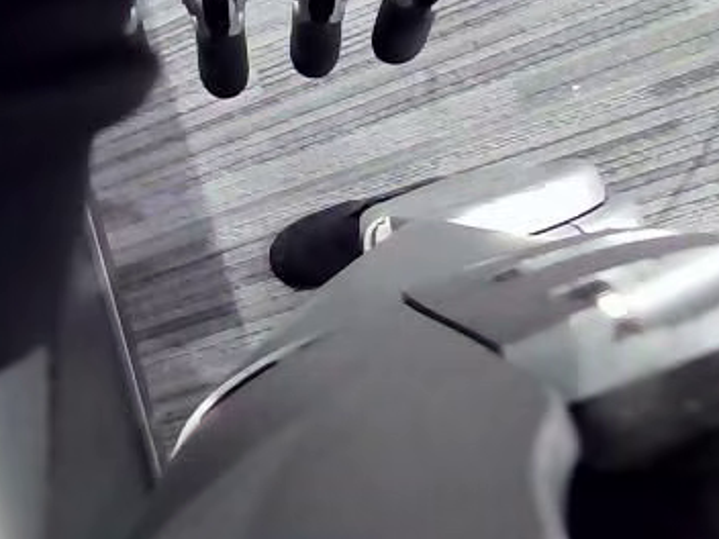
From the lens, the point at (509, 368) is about 4 inches away.
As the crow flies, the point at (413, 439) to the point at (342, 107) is 21 inches.
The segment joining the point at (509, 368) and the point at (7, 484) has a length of 3 inches.
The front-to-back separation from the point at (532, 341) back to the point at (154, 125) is 20 inches.
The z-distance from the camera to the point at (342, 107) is 23 inches.
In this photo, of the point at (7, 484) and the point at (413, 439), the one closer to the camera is the point at (7, 484).
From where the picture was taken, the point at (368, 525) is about 3 inches away.
